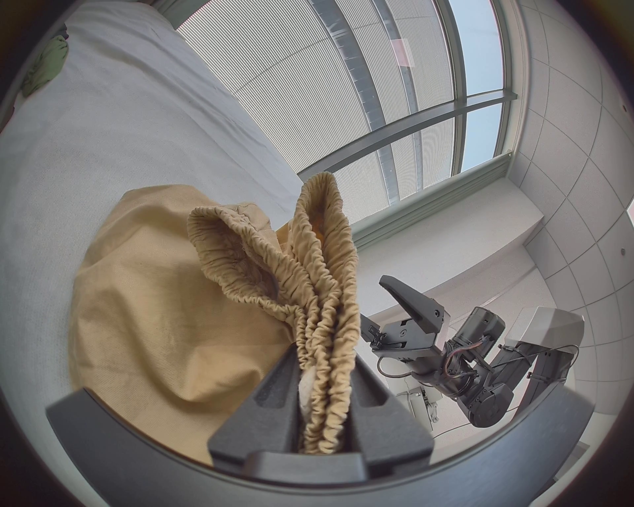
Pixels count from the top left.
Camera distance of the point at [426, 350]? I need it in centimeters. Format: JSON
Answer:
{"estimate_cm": 13.7}
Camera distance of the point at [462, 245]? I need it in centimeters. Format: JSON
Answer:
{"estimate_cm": 157.7}
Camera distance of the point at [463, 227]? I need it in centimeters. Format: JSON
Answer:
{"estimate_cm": 162.7}
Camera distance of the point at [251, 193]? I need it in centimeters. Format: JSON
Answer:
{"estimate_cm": 40.8}
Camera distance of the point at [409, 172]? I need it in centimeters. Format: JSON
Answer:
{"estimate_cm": 146.2}
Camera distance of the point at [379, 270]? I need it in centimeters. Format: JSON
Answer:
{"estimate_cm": 189.8}
